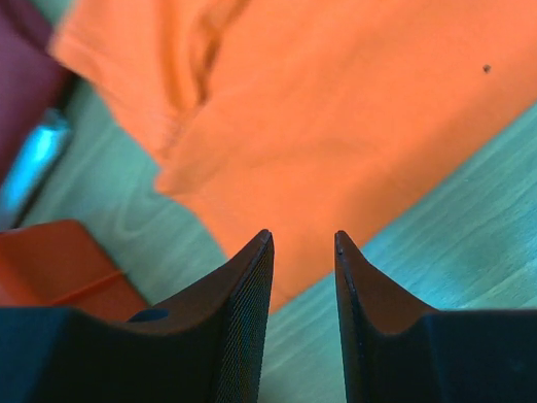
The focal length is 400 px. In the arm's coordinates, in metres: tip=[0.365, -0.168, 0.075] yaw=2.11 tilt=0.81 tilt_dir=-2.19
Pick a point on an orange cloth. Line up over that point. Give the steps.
Orange cloth: at (306, 81)
Where the gripper would land: (350, 211)
Gap right in the picture ≈ -0.022 m
Gap up in the picture ≈ 0.063 m
Picture right, in the arm's axes = (cos(yaw), sin(yaw)) = (cos(2.11), sin(2.11)) = (-0.513, 0.858)
Picture up, in the arm's axes = (-sin(yaw), cos(yaw)) = (-0.858, -0.513)
Move = gap right * picture right + gap up * picture up = -0.022 * (-0.513, 0.858) + 0.063 * (-0.858, -0.513) = (-0.043, -0.051) m
New position = tip + move = (0.365, -0.168) + (-0.043, -0.051) = (0.322, -0.219) m
Distance to move = sqrt((-0.043)^2 + (-0.051)^2) = 0.067 m
Lined up before the move (within 0.02 m)? 0.067 >= 0.02, so no
